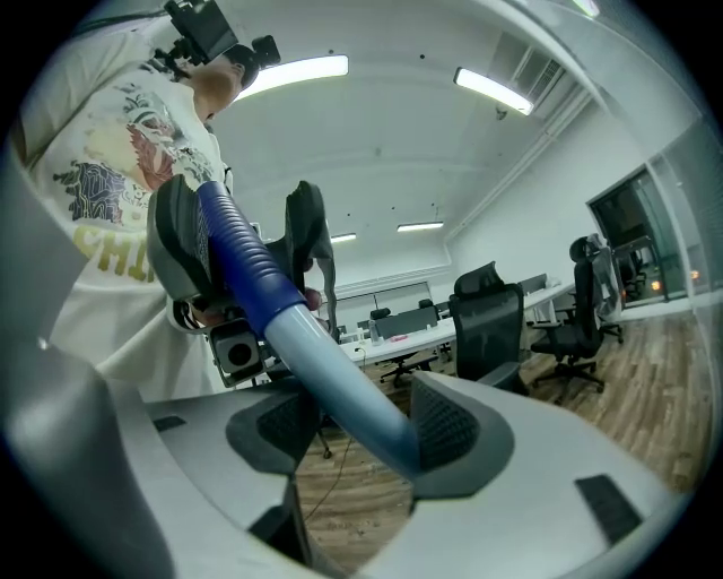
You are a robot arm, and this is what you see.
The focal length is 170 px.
What's the as-the-crow-flies distance from the spot at 346,215 to the spot at 506,176? (Unit: feet) Tell me briefly. Answer: Estimated: 12.1 ft.
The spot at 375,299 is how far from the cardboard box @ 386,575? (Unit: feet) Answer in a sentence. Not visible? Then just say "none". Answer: none
